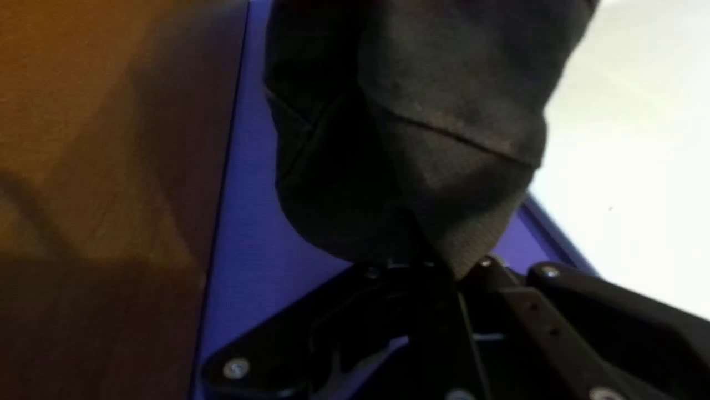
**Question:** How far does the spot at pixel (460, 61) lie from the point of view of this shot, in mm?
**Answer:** ~90 mm

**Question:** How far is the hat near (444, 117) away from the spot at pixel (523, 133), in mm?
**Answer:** ~21 mm

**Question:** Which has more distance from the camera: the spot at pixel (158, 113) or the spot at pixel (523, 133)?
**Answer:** The spot at pixel (158, 113)

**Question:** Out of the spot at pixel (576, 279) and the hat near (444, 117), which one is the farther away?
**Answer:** The spot at pixel (576, 279)

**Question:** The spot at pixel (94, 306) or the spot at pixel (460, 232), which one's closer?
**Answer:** The spot at pixel (460, 232)

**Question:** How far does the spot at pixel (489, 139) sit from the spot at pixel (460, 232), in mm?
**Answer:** ~25 mm

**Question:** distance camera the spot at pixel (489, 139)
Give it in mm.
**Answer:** ~95 mm

